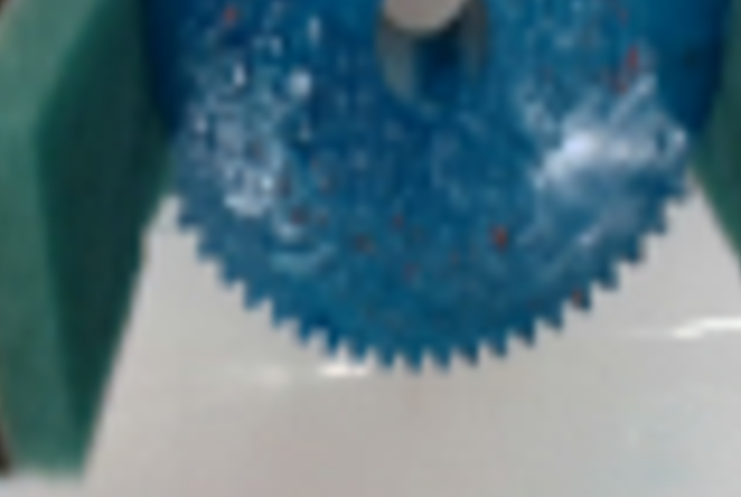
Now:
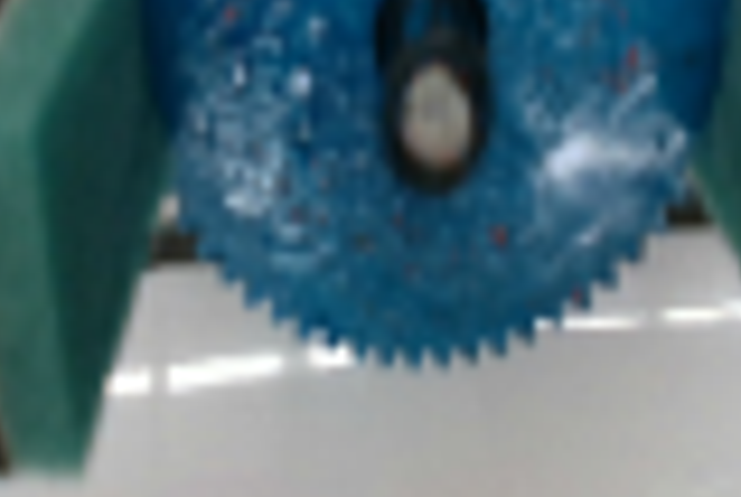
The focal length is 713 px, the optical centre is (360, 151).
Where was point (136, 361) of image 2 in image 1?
[171, 381]
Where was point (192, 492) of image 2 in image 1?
out of view
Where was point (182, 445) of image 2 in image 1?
[220, 465]
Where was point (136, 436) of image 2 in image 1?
[172, 457]
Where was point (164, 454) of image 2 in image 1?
[201, 475]
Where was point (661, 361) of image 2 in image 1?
[695, 364]
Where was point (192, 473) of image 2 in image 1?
[230, 493]
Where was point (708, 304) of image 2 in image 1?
[740, 307]
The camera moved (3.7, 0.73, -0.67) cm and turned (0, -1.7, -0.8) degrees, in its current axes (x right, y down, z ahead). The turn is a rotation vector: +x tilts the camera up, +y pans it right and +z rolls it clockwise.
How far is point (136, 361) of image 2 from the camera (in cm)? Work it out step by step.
Match in image 1: (171, 381)
Lens distortion: too large to triangulate
Depth ≈ 43.8 cm
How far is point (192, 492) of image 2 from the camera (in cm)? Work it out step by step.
Match in image 1: out of view, so can't triangulate
Depth ≈ 44.9 cm
